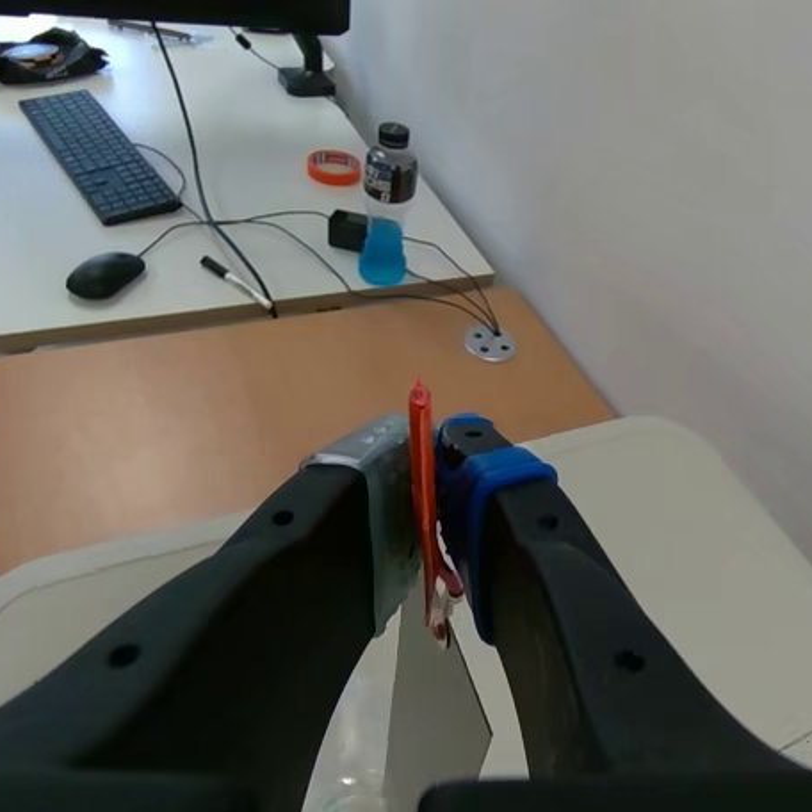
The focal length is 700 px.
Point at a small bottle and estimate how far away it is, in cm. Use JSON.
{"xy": [392, 168], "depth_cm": 87.2}
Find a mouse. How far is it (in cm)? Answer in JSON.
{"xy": [98, 276], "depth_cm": 86.6}
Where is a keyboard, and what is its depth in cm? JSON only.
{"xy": [123, 187], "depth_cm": 102.1}
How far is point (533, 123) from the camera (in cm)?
93.4
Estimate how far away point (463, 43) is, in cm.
103.8
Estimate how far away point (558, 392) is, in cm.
92.7
